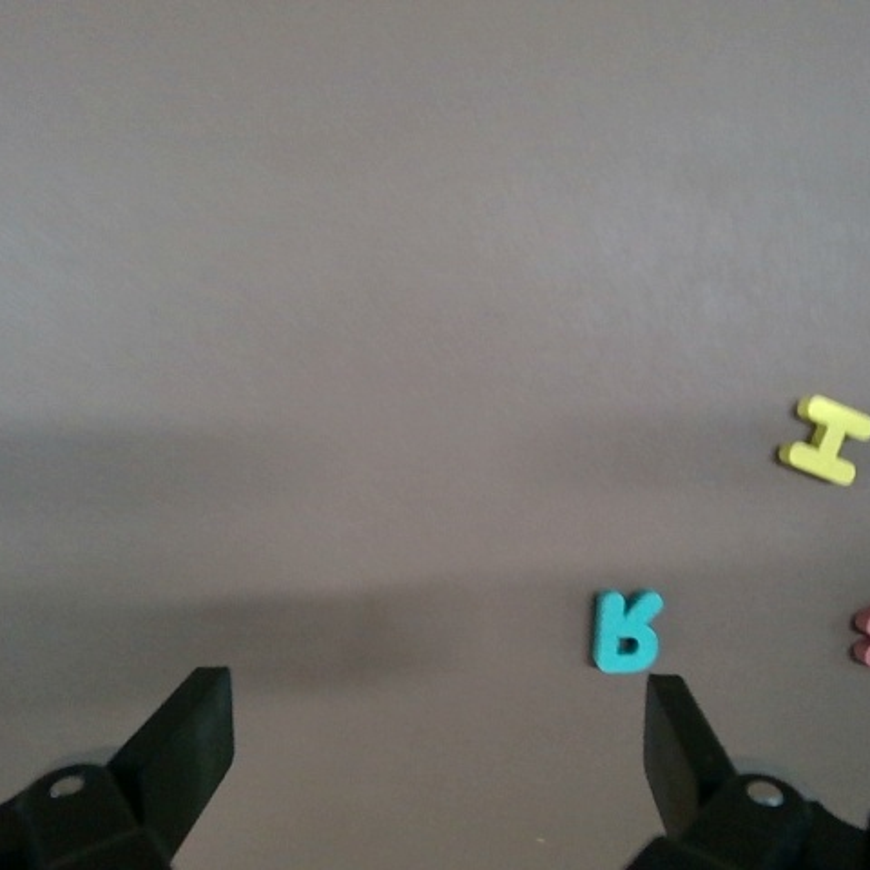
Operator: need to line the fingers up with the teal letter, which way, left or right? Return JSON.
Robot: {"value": "right"}
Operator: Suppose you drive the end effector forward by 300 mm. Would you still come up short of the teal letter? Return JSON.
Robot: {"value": false}
